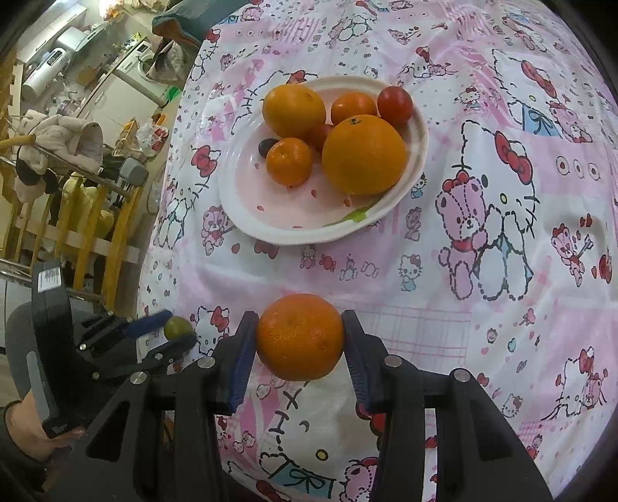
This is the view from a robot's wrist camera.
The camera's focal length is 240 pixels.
Find the real distance, not the image one, between pixel (235,73) and pixel (475,310). Reply in plain English.
Answer: The Euclidean distance from pixel (235,73) to pixel (475,310) measures 427 mm.
Find the real distance, not the image one, between pixel (440,145) and pixel (437,223). Reply in plain English.
Answer: The Euclidean distance from pixel (440,145) to pixel (437,223) measures 73 mm.
Find the real distance, not the image one, between pixel (131,91) and pixel (418,319). Reply in plain English.
Answer: The Euclidean distance from pixel (131,91) to pixel (418,319) measures 2858 mm.
Tell me the distance between the camera and pixel (475,310). Reply in plain English.
Answer: Measured from the camera, pixel (475,310) is 119 mm away.
Is pixel (131,91) less than 3000 mm away from where the picture was taken? (Y/N)
Answer: Y.
